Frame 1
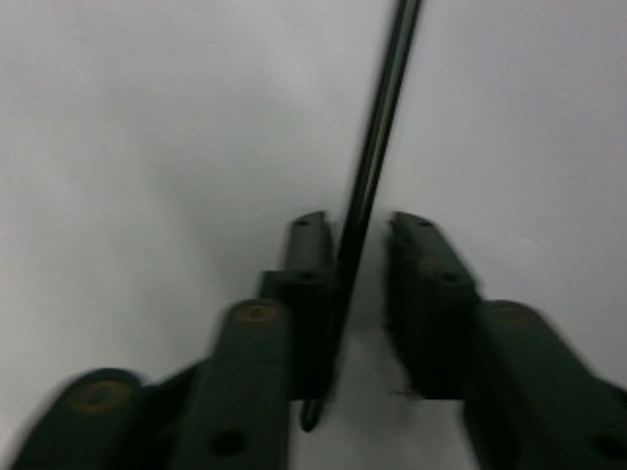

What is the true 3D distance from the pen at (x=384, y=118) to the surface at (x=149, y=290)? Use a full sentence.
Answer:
The Euclidean distance from the pen at (x=384, y=118) to the surface at (x=149, y=290) measures 74 mm.
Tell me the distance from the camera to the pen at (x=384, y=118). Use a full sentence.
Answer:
The estimated depth of the pen at (x=384, y=118) from the camera is 98 mm.
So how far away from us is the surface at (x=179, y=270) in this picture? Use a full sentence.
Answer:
In camera coordinates, the surface at (x=179, y=270) has a depth of 110 mm.
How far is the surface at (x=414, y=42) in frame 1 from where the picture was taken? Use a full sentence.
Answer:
The surface at (x=414, y=42) in frame 1 appears at a camera distance of 95 mm.
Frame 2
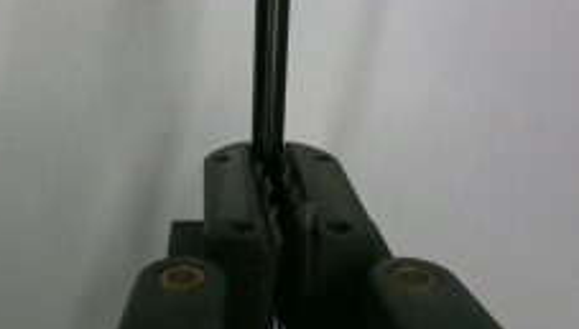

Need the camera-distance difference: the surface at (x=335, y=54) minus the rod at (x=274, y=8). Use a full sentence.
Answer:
In this image, the surface at (x=335, y=54) is behind the rod at (x=274, y=8) by roughly 63 mm.
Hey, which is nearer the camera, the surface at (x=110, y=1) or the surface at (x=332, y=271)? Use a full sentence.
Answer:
Of the surface at (x=110, y=1) and the surface at (x=332, y=271), the shallower in depth is the surface at (x=332, y=271).
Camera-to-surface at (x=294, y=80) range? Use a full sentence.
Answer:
The surface at (x=294, y=80) appears at a camera distance of 160 mm.
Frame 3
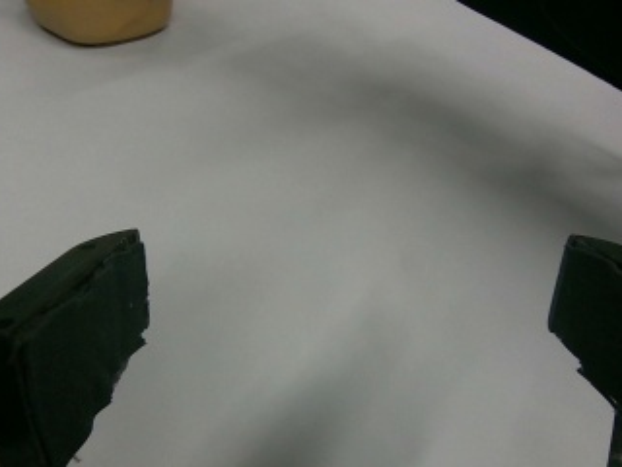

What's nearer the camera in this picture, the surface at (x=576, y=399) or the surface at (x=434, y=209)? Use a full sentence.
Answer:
Of the surface at (x=576, y=399) and the surface at (x=434, y=209), the camera is closer to the surface at (x=576, y=399).
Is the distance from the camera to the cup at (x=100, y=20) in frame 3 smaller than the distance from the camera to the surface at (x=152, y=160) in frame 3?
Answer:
no
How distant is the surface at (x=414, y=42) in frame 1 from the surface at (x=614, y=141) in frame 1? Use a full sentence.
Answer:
From the surface at (x=614, y=141) in frame 1 to the surface at (x=414, y=42) in frame 1 it is 51 mm.
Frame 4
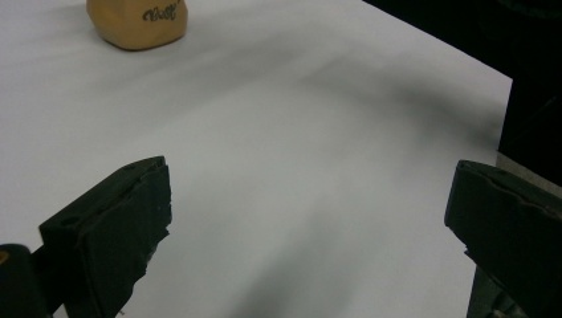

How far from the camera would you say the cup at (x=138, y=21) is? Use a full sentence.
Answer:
Measured from the camera, the cup at (x=138, y=21) is 235 mm away.
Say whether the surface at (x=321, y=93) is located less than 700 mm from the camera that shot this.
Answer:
yes
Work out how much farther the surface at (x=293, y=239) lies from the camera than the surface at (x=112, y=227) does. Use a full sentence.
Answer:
Behind the surface at (x=112, y=227), at a greater camera distance, sits the surface at (x=293, y=239), by 113 mm.
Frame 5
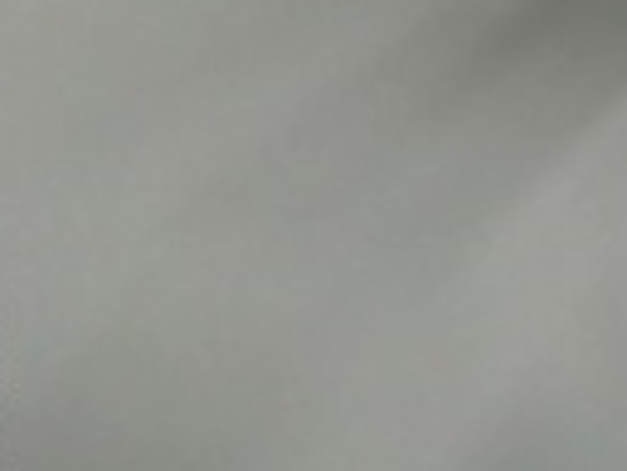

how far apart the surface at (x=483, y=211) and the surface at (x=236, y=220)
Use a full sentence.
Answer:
The distance of the surface at (x=483, y=211) from the surface at (x=236, y=220) is about 58 mm.
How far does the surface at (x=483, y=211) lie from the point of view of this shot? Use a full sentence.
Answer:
The z-distance from the camera to the surface at (x=483, y=211) is 243 mm.
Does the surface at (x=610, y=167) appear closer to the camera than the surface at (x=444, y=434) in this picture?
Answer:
no
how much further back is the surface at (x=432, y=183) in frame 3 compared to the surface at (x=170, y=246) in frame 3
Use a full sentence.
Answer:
The additional distance from the camera to the surface at (x=432, y=183) in frame 3, beyond the surface at (x=170, y=246) in frame 3, is 73 mm.
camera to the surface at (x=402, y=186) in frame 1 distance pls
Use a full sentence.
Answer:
The scene depth at the surface at (x=402, y=186) in frame 1 is 101 mm.
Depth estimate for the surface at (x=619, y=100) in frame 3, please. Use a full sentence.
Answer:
The scene depth at the surface at (x=619, y=100) in frame 3 is 401 mm.
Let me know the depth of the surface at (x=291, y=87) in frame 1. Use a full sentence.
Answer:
The surface at (x=291, y=87) in frame 1 appears at a camera distance of 100 mm.
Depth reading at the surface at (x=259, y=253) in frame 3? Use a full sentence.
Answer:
The surface at (x=259, y=253) in frame 3 appears at a camera distance of 177 mm.
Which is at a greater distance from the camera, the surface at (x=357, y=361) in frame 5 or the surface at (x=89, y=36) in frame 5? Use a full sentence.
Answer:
Measured from the camera, the farther of the surface at (x=357, y=361) in frame 5 and the surface at (x=89, y=36) in frame 5 is the surface at (x=89, y=36) in frame 5.
